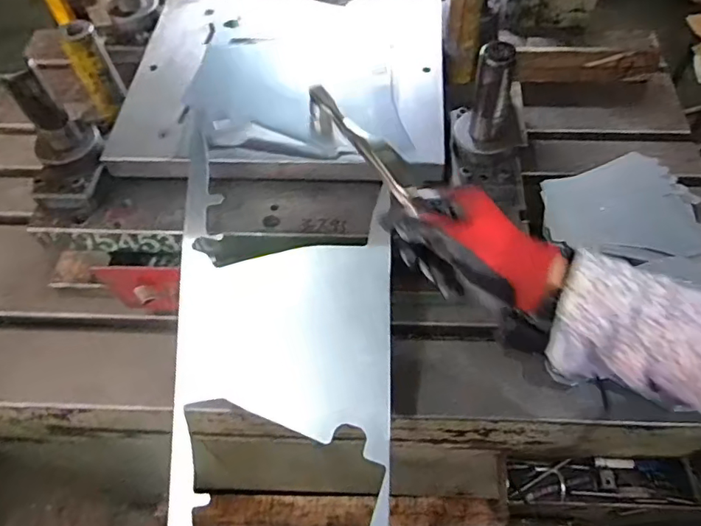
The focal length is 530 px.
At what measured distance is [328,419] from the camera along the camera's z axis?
566 millimetres

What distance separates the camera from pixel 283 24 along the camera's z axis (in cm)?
77.8

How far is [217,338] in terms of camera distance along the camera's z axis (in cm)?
59.1

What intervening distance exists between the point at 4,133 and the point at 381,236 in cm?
78.3

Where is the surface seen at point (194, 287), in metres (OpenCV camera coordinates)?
(-0.173, 0.029, 0.596)

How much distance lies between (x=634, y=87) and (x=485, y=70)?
614 millimetres

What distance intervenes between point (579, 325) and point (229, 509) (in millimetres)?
1155

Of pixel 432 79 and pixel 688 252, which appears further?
pixel 688 252

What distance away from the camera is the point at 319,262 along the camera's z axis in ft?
1.96

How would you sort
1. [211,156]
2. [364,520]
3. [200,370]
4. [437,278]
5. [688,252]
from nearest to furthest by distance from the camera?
[437,278] < [200,370] < [211,156] < [688,252] < [364,520]

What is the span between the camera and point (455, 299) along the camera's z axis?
17.48 inches

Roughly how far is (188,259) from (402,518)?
98.2cm

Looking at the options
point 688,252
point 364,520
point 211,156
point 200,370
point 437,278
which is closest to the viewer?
point 437,278

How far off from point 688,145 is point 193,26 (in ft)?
2.70

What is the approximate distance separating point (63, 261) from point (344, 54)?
1.613 ft

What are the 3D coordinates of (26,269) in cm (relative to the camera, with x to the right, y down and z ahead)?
(-48.8, 1.2, 82.9)

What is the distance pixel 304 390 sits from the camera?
578mm

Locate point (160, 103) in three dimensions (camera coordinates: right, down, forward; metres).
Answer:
(-0.237, -0.198, 0.693)

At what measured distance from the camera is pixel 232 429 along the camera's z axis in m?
0.72

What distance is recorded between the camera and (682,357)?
361mm

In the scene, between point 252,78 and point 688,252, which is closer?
point 252,78

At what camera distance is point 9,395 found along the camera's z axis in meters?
0.70

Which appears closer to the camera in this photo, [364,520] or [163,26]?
[163,26]
